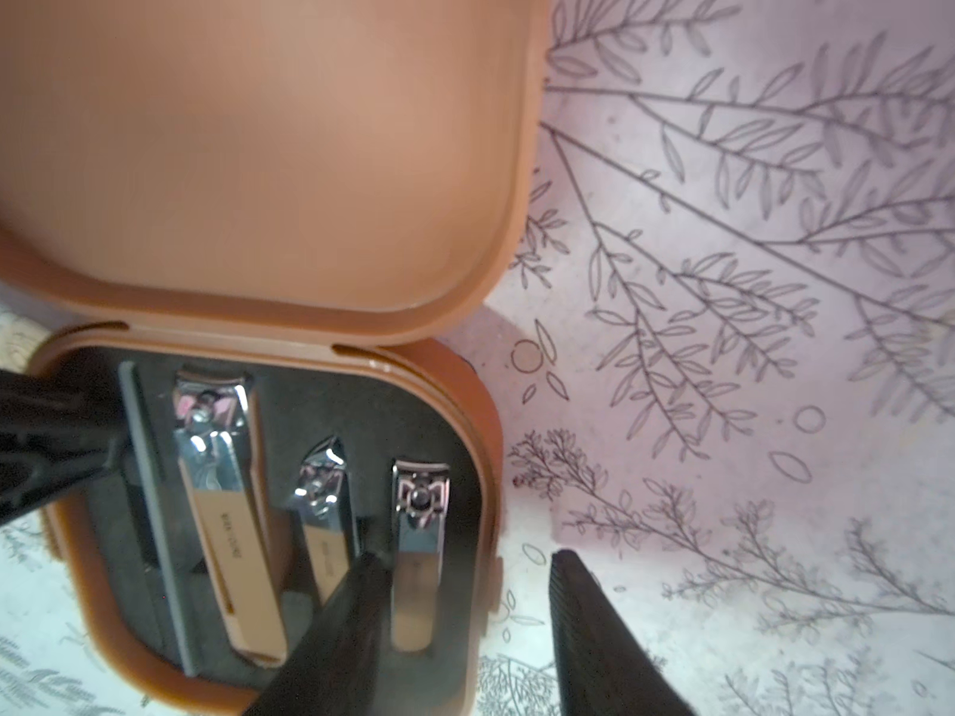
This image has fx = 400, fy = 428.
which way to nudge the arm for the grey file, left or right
Left

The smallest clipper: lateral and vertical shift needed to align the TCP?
Left: 1.1 centimeters, then up: 0.9 centimeters

